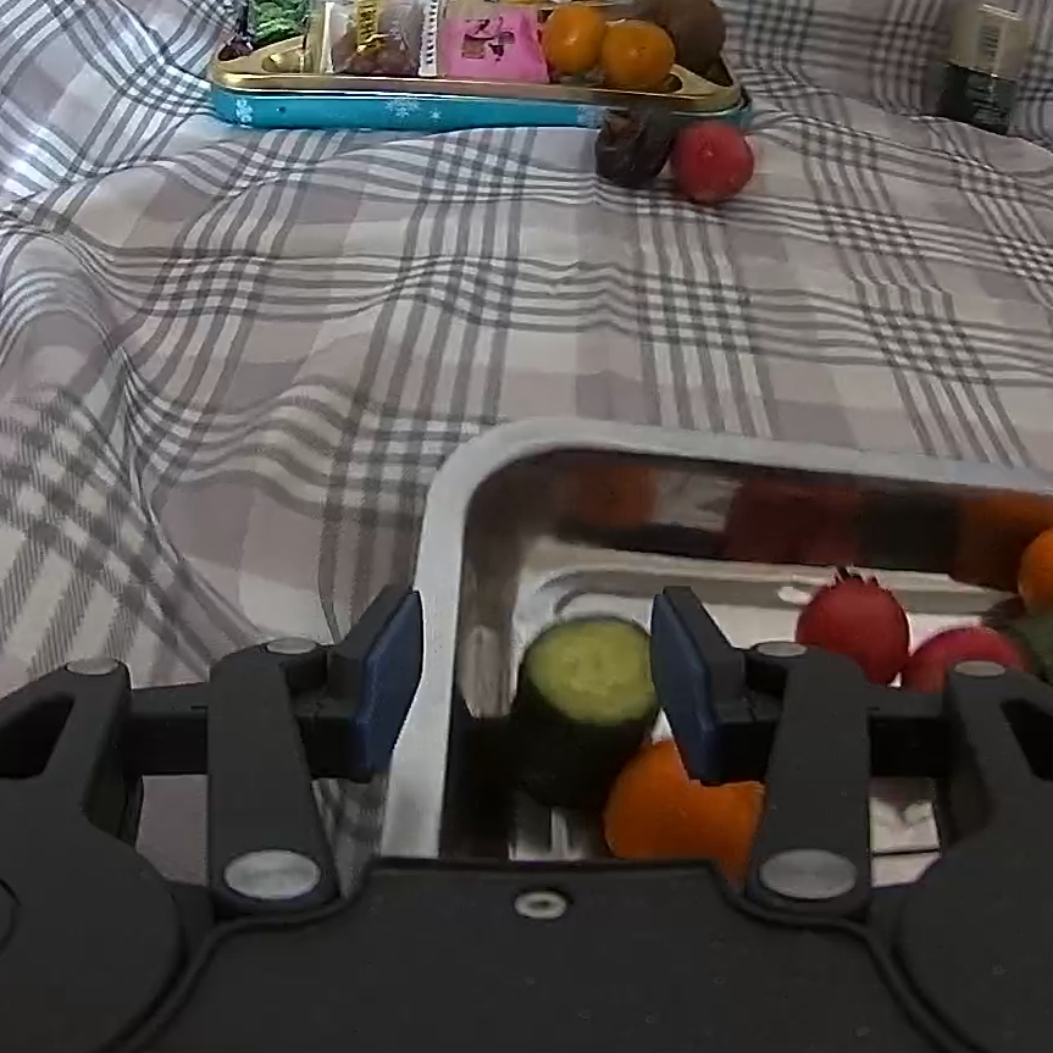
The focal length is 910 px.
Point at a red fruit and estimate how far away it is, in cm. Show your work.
Pixel: (713, 164)
Edge pixels: (671, 164), (754, 164)
Span in pixels = 754 − 671 = 83 px
Physical span ≈ 4.1 cm
Depth = focal length × physical span ÷ span in pixels = 910 × 4.1 ÷ 83 = 45.0 cm
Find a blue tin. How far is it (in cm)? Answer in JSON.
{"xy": [414, 106], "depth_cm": 46.0}
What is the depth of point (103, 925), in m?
0.050
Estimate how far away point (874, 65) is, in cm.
61.7
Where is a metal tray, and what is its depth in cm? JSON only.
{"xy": [441, 564], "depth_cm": 23.2}
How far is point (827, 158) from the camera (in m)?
0.492
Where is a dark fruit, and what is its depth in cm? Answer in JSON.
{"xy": [633, 149], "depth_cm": 43.1}
